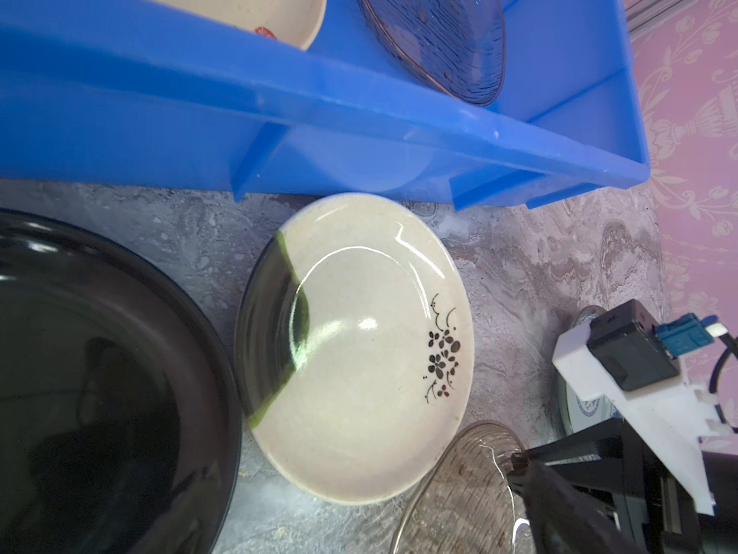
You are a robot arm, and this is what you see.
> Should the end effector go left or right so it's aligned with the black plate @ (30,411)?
left
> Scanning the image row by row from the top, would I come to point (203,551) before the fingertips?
no
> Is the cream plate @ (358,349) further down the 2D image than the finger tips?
no
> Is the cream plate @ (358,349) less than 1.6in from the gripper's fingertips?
no
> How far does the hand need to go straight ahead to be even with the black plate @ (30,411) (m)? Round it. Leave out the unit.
0.02
